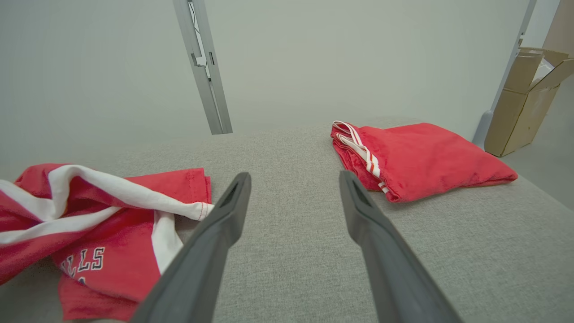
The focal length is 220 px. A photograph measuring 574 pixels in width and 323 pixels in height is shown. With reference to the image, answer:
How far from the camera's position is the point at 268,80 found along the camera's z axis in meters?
0.698

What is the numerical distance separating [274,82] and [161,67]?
0.343m

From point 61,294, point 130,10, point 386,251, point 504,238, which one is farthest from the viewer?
point 130,10

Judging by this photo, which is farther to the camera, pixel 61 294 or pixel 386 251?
pixel 61 294

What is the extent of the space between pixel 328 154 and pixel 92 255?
30.3 cm

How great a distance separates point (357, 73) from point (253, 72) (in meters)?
0.329

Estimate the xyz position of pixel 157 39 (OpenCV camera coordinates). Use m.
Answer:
(-0.368, -0.346, 0.620)

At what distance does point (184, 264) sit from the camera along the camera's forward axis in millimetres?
64

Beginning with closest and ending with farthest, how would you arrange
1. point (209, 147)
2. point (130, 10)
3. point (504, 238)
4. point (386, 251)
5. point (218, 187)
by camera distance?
point (386, 251) → point (504, 238) → point (218, 187) → point (209, 147) → point (130, 10)

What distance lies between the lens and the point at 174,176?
280 millimetres

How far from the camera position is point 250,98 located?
0.725 m

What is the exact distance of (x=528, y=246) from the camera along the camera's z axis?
0.661 feet

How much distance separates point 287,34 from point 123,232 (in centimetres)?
62.5

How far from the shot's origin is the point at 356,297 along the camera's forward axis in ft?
0.585

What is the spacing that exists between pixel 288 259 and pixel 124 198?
6.39 inches

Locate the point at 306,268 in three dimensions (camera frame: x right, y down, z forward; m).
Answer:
(0.019, 0.097, 0.200)

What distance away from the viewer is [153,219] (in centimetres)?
22.2

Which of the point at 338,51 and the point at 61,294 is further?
the point at 338,51

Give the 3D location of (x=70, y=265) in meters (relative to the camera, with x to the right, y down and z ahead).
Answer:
(-0.185, 0.090, 0.181)

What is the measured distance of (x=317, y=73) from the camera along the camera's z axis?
27.29 inches

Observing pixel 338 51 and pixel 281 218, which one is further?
pixel 338 51

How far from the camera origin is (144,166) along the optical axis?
1.177ft

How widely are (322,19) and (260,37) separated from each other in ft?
0.595
